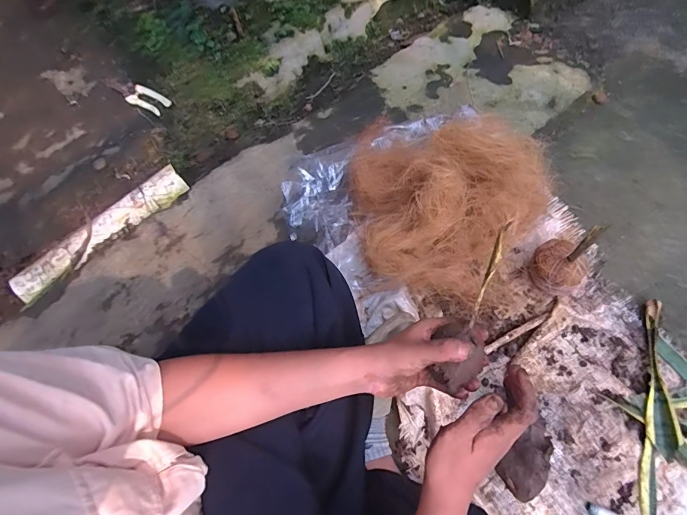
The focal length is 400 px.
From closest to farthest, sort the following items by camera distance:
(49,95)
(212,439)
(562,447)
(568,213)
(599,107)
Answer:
(212,439), (562,447), (568,213), (599,107), (49,95)

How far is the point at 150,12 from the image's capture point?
1.014m

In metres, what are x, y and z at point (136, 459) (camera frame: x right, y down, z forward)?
(-0.167, 0.164, 0.339)

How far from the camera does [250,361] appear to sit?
41.8cm

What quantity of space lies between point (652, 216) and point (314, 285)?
2.233ft

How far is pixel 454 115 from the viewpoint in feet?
2.609

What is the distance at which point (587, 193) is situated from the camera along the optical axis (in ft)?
2.469

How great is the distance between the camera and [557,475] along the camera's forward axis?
0.595 meters

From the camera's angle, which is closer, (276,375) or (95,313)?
(276,375)

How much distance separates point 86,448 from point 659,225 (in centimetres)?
92.1

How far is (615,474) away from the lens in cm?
58.5

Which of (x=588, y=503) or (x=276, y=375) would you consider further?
(x=588, y=503)

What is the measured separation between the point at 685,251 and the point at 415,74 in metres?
0.656

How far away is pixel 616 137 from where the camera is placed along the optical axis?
797 mm

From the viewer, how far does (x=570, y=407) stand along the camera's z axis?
623mm

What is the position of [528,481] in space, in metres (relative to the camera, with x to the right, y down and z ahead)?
(0.255, 0.308, 0.530)

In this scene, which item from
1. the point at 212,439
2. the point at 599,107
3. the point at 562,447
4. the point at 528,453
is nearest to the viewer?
the point at 212,439

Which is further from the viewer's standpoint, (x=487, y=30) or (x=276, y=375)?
(x=487, y=30)

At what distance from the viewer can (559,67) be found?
0.874 metres

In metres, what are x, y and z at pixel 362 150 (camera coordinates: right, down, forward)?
(0.038, -0.208, 0.773)

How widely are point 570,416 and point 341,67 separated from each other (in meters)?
0.936

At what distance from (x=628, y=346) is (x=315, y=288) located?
55.1 cm

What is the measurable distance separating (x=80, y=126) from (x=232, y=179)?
1.176 feet
